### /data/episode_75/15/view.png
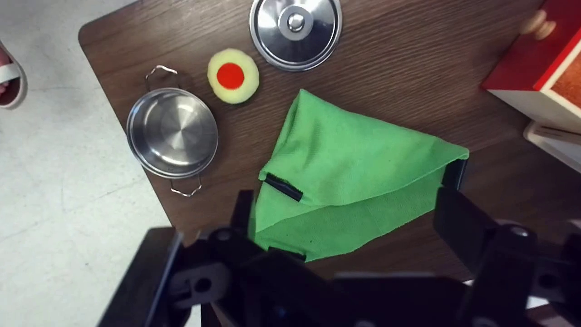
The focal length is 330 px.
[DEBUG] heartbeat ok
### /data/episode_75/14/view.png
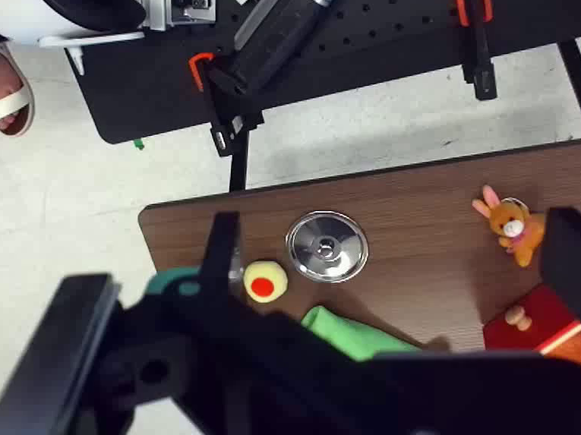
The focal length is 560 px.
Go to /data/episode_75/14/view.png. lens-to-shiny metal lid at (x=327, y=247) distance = 66.2 cm
